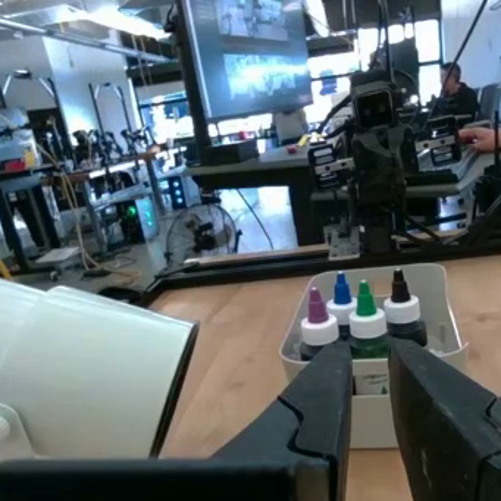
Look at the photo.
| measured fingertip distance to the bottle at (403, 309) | 26.3 cm |
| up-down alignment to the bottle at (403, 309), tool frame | 9.8 cm down |
